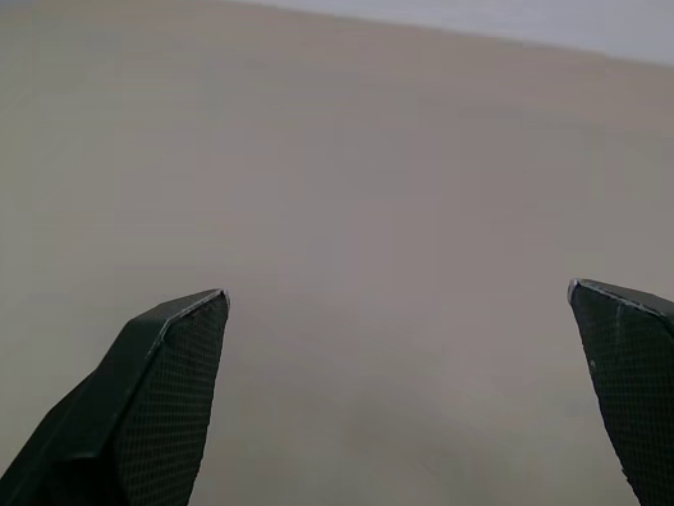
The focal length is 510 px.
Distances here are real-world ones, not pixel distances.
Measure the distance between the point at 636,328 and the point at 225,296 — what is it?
0.075 meters

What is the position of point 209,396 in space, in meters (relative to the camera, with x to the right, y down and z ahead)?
(-0.023, 0.026, 0.091)

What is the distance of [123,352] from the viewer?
70 mm

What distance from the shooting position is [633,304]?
7.9cm

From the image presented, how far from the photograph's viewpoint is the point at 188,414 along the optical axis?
79 millimetres

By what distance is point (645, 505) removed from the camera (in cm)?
7.4

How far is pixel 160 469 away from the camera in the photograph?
0.226ft

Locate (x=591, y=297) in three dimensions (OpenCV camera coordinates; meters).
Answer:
(0.047, 0.008, 0.092)

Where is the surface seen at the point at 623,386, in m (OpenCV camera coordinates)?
(0.047, 0.022, 0.080)

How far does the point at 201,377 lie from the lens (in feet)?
0.284

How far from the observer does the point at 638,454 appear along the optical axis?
7.6cm

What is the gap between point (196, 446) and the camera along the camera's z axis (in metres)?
0.083

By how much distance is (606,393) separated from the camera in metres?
0.085

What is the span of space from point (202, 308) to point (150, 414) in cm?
2.6
